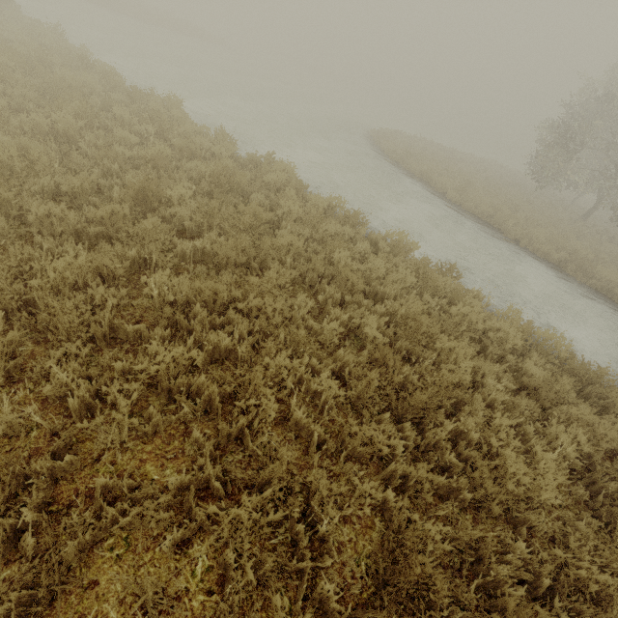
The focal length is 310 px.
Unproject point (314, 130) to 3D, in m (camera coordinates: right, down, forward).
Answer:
(0.31, -10.26, 17.80)

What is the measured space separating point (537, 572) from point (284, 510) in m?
2.61

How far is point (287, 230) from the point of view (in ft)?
20.5

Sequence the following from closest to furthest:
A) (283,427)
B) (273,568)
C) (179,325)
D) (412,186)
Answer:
(273,568)
(283,427)
(179,325)
(412,186)

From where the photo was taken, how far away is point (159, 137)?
8.30 meters

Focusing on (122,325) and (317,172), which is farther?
(317,172)

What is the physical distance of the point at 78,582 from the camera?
6.97 ft

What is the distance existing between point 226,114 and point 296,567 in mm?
16778

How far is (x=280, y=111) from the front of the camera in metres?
19.2

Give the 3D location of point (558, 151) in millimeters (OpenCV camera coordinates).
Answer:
(14238, -9005, 17625)

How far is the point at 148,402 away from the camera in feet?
10.4

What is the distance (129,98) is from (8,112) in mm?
3683

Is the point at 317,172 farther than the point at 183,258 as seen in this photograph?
Yes

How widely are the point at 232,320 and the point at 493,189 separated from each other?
21223 millimetres

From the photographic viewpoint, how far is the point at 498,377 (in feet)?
16.8

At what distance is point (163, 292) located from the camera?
3.93 meters

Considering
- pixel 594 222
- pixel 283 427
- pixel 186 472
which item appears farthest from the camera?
pixel 594 222

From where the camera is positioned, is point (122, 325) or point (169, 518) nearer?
point (169, 518)

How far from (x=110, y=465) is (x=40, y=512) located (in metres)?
0.49

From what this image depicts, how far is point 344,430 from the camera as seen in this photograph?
339cm

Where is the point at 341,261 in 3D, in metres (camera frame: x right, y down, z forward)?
(0.59, -0.87, 5.66)

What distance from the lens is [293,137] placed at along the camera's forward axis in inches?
596

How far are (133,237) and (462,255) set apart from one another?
938 cm
